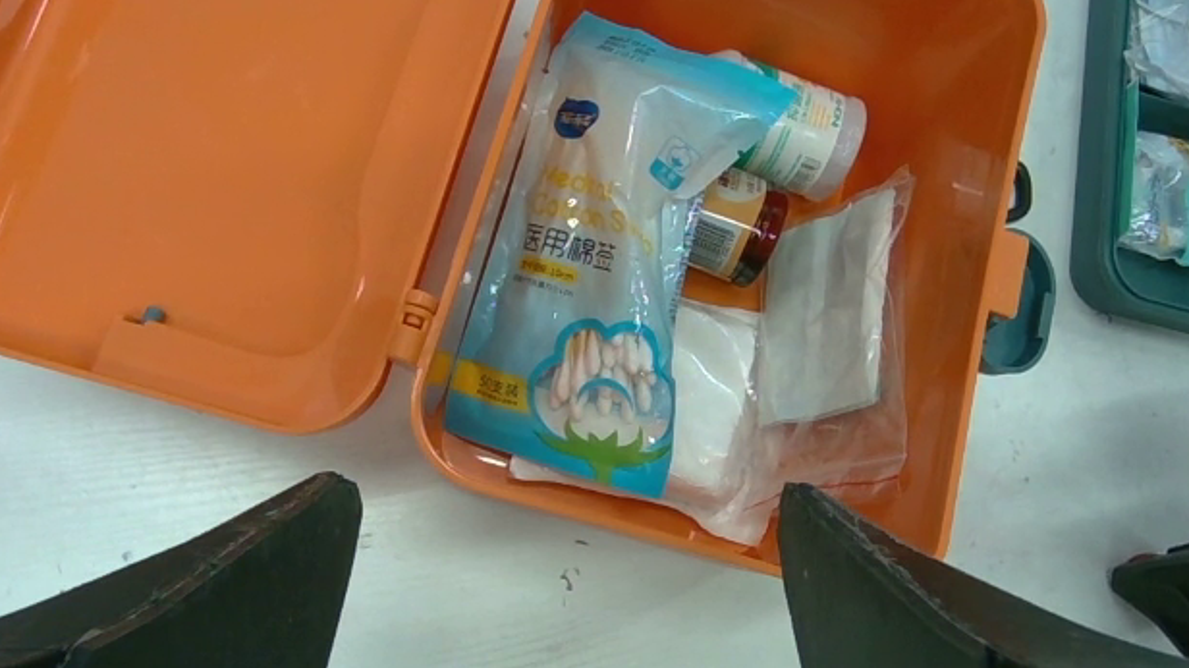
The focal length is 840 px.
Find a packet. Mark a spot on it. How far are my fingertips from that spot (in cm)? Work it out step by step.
Where the fingertips would meet: at (562, 496), depth ≈ 14.9 cm
Packet: at (649, 111), depth ≈ 29.4 cm
Ahead = object depth − fingertip depth = 29.4 − 14.9 = 14.5 cm
Right of the fingertips ≈ 2.6 cm
Down from the fingertips ≈ -11.9 cm
Total distance = √(ahead² + right² + down²) = √(14.5² + 2.6² + (-11.9)²) = 18.9 cm
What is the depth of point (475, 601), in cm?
33.0
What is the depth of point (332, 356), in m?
0.22
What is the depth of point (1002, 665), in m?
0.07
